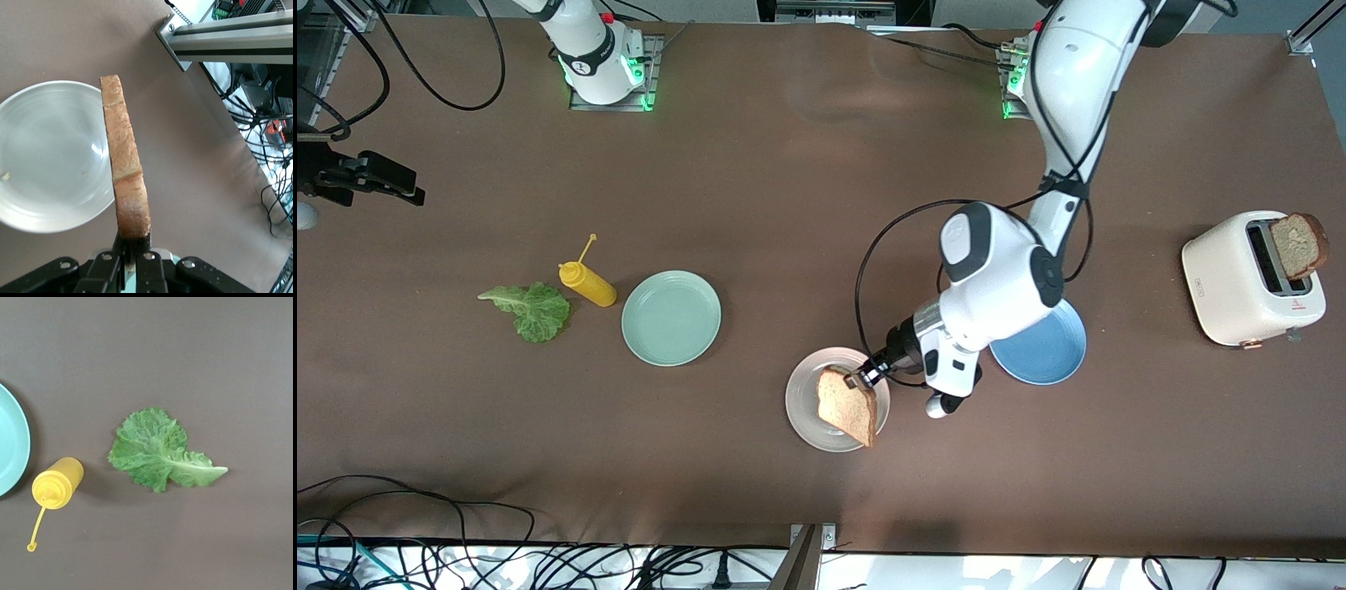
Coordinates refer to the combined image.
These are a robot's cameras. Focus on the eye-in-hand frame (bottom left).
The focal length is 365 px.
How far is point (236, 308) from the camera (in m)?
0.51
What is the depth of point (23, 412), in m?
0.53
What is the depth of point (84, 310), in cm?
51.6
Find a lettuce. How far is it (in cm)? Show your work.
Pixel: (159, 449)
Edge pixels: (123, 423), (191, 487)
Size in the image = √((191 - 123)² + (487 - 423)²) = 93 px
Physical size ≈ 14.0 cm
Depth = focal length · physical size / size in the image = 365 · 14.0 / 93 = 54.9 cm
